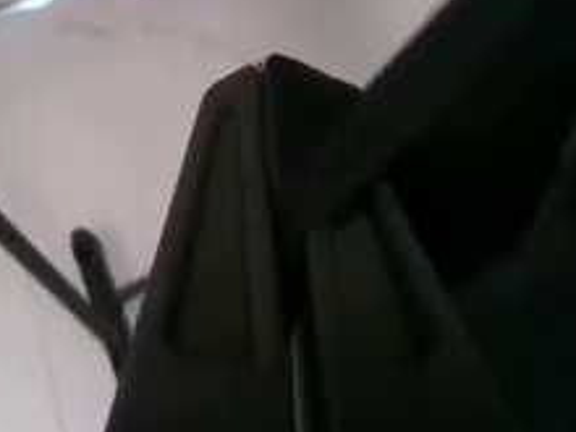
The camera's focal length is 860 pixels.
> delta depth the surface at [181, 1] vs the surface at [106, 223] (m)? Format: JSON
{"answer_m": 0.20}
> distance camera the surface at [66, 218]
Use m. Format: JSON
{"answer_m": 1.26}
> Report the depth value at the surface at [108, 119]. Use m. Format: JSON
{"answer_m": 1.33}
